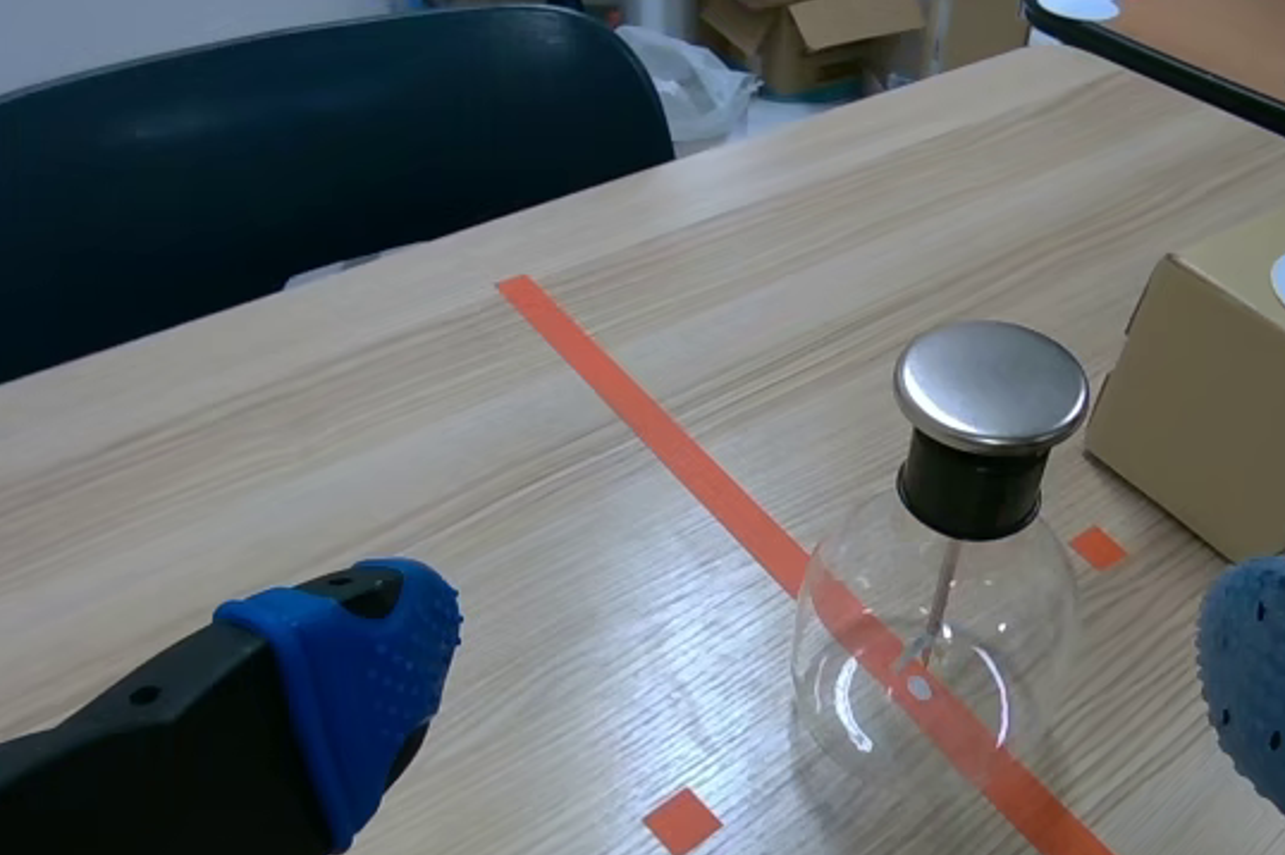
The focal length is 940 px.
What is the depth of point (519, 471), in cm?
42.6
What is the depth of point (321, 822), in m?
0.091
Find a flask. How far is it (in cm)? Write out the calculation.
Location: (935, 603)
Opposite edges: (827, 537), (1070, 574)
Span in pixels = sqrt((1070 - 827)**2 + (574 - 537)**2) = 246 px
True span ~ 7.6 cm
Depth = focal length * true span / span in pixels = 940 * 7.6 / 246 = 29.0 cm
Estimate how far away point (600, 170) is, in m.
0.622
